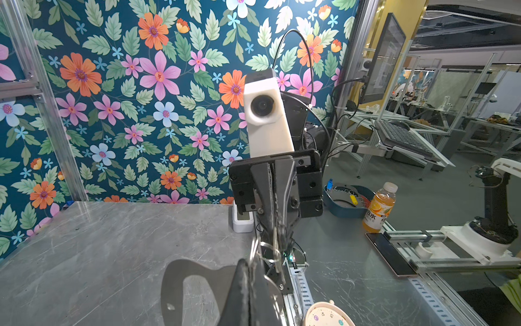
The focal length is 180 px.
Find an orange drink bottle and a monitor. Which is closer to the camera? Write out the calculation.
Orange drink bottle: pixel (379, 210), depth: about 67.9 cm
Monitor: pixel (386, 53), depth: about 53.8 cm
Depths: 53.8 < 67.9
Closer to the camera: monitor
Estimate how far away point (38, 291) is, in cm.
44.3
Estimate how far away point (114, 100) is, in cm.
63.5
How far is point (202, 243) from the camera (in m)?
0.614
